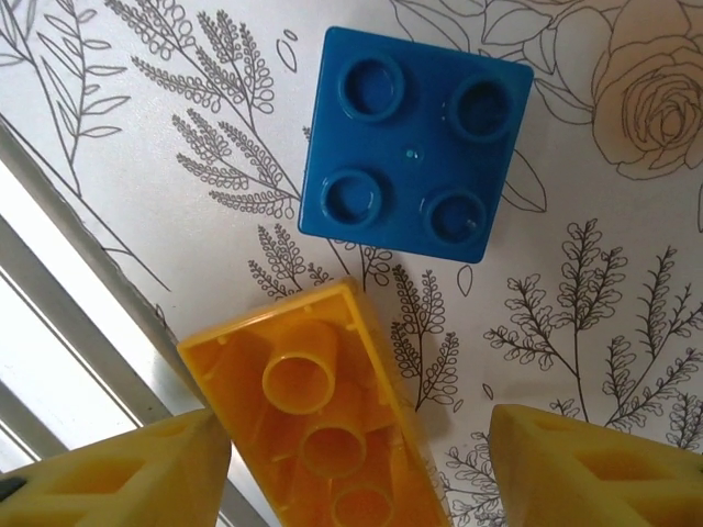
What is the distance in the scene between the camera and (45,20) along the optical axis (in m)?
0.08

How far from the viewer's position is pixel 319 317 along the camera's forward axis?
0.08 metres

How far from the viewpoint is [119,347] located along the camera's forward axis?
0.322ft

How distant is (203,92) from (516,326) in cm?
8.2

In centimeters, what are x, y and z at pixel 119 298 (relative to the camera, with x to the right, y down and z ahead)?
(-5.2, 0.8, 9.4)

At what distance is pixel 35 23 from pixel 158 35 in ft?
0.07

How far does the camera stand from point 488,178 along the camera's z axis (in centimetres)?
6.9

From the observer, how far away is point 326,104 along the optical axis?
0.215 ft

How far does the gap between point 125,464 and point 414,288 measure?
0.06m

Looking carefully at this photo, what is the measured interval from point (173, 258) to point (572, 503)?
84 mm

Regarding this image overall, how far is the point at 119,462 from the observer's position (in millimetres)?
71

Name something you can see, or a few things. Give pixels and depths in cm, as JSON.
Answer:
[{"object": "yellow-orange lego", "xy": [319, 423], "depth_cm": 7.7}, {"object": "blue lego", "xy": [416, 143], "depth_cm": 6.8}]

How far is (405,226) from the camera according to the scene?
72mm

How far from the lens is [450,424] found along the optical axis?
0.343 ft

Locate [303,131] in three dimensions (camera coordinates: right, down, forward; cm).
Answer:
(-1.0, -2.6, 8.4)
